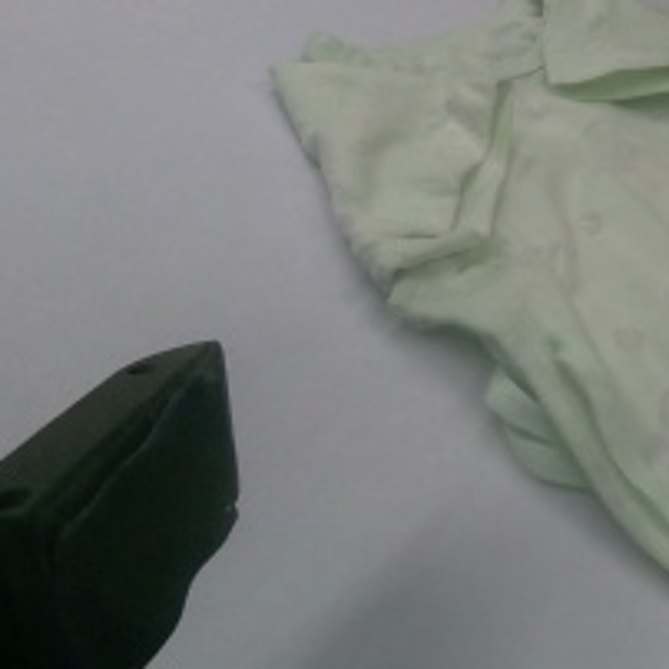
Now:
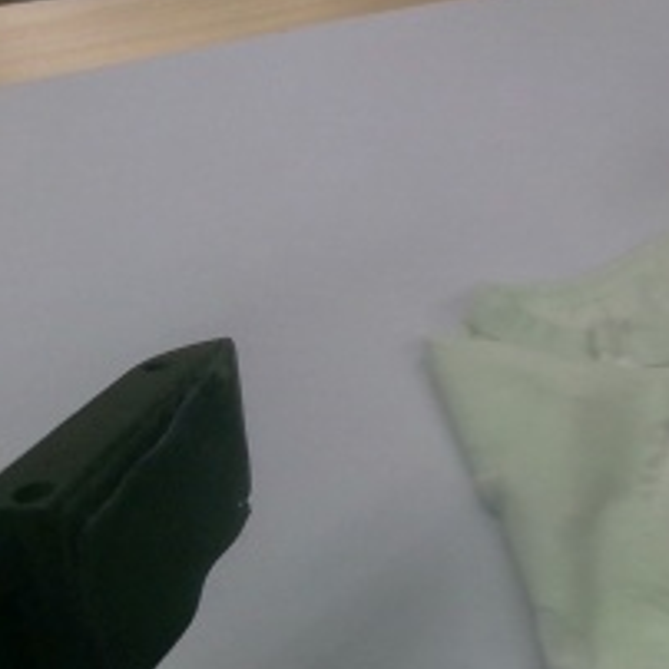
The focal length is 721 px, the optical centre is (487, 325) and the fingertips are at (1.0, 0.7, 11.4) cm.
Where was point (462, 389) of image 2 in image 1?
[293, 90]
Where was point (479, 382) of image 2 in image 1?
[307, 84]
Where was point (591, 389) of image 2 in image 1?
[389, 81]
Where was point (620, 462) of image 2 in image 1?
[409, 126]
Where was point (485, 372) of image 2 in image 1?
[312, 78]
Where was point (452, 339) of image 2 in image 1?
[288, 63]
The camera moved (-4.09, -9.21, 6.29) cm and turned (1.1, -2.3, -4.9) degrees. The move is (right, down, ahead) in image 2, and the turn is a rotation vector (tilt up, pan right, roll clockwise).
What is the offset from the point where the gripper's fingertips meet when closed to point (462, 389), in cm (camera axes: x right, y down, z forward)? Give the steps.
Match in image 1: (293, 90)
Lens distortion: small
Without the rotation = (293, 90) rotated by (-1.1, 2.3, 4.9) degrees = (345, 93)
Disparity in y = 93 - 389 = -296 px
Pixels from centre = 93 - 325 = -232 px
Depth = (focal length × move down - pixels from centre × move ahead) / disparity = (721 × (-9.21) - (-232) × 6.29) / (-296) = (-6640.41 - (-1459.28)) / (-296) = -5181.13 / (-296) = 17.5 cm
Right of the camera = (x - centre x) × depth / focal length = (462 - 487) × 17.5 / 721 = -0.6 cm
Down from the camera = (y - centre y) × depth / focal length = (389 - 325) × 17.5 / 721 = 1.6 cm
From the fingertips = (right, down, depth) - fingertips = (-0.6, 1.6, 17.5) - (1.0, 0.7, 11.4) = (-1.6, 0.9, 6.1) cm
Between the fingers? no
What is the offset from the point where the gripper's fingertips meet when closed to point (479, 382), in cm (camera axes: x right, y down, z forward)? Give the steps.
Match in image 1: (307, 84)
Lens distortion: small
Without the rotation = (307, 84) rotated by (-1.1, 2.3, 4.9) degrees = (359, 88)
Disparity in y = 88 - 382 = -294 px
Pixels from centre = 88 - 325 = -237 px
Depth = (focal length × move down - pixels from centre × move ahead) / disparity = (721 × (-9.21) - (-237) × 6.29) / (-294) = (-6640.41 - (-1490.73)) / (-294) = -5149.68 / (-294) = 17.5 cm
Right of the camera = (x - centre x) × depth / focal length = (479 - 487) × 17.5 / 721 = -0.2 cm
Down from the camera = (y - centre y) × depth / focal length = (382 - 325) × 17.5 / 721 = 1.4 cm
From the fingertips = (right, down, depth) - fingertips = (-0.2, 1.4, 17.5) - (1.0, 0.7, 11.4) = (-1.2, 0.7, 6.1) cm
Between the fingers? no
